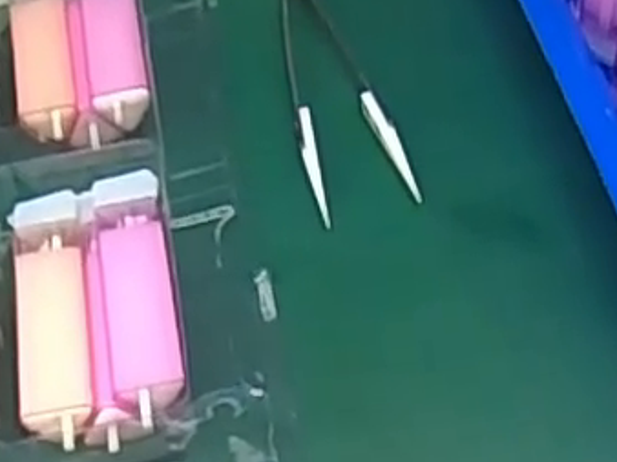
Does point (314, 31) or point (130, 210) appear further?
point (314, 31)

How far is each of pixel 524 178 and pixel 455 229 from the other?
0.027 m

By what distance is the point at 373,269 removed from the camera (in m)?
0.307

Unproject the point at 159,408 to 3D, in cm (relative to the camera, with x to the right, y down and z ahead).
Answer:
(-3.5, 4.2, 27.4)

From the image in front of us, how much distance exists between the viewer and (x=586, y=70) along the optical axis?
30.3cm

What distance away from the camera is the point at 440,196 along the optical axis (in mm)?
321

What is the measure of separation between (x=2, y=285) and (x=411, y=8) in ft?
0.511

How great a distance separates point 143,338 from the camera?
28.2 centimetres

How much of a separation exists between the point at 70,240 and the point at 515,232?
0.119 meters

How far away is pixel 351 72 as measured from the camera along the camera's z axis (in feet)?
1.135

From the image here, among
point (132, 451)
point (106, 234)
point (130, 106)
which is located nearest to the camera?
point (132, 451)

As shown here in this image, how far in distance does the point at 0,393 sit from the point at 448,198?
12.9 centimetres

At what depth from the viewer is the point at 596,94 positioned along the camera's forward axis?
0.298 meters

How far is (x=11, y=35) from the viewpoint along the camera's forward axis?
0.354 m

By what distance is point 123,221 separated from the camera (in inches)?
12.09

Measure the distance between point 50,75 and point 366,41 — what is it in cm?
9.6

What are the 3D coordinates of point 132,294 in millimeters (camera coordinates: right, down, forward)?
(-44, 16, 290)

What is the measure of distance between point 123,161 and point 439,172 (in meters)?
0.088

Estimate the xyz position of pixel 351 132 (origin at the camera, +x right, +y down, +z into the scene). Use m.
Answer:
(0.012, -0.029, 0.334)

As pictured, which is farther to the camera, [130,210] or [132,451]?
[130,210]

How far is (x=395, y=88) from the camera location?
0.344 m

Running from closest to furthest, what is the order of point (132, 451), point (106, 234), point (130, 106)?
point (132, 451), point (106, 234), point (130, 106)

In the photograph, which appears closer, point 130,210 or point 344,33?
point 130,210
